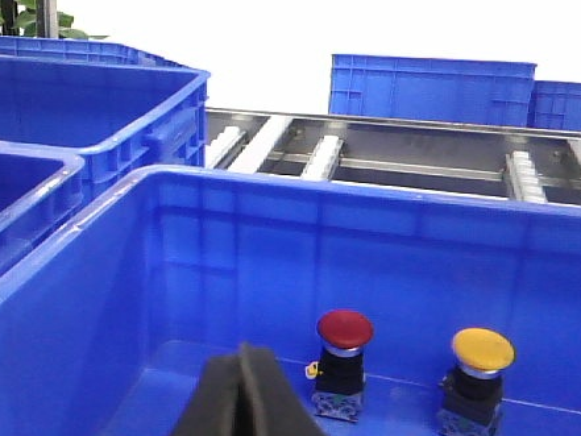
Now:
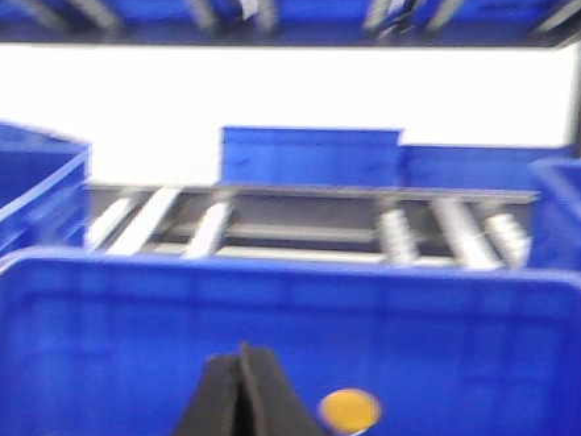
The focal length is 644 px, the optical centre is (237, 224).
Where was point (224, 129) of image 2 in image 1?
[336, 56]
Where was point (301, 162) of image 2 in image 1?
[419, 96]
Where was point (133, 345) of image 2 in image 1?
[256, 266]
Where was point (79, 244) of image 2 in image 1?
[200, 165]
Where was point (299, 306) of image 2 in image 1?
[434, 237]
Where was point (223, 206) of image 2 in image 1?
[336, 137]
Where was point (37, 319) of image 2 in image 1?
[164, 233]
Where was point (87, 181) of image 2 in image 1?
[205, 103]
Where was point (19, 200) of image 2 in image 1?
[146, 117]
